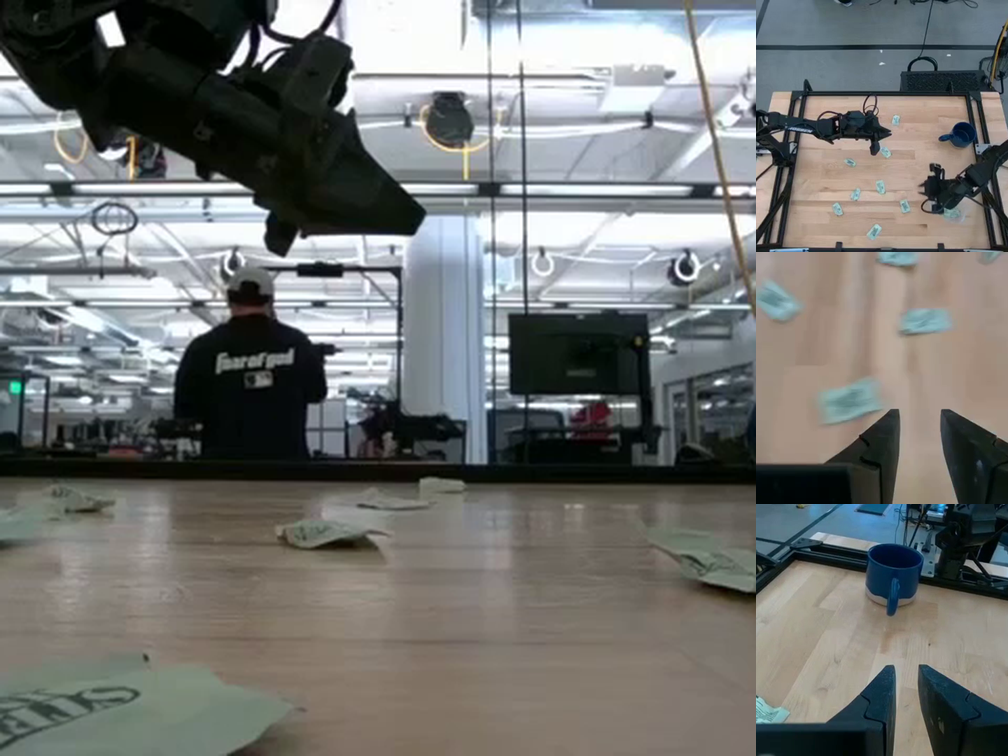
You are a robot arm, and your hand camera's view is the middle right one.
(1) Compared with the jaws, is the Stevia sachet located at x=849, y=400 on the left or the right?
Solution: Looks like left.
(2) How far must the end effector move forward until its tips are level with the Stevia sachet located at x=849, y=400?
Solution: Roughly 10.9cm.
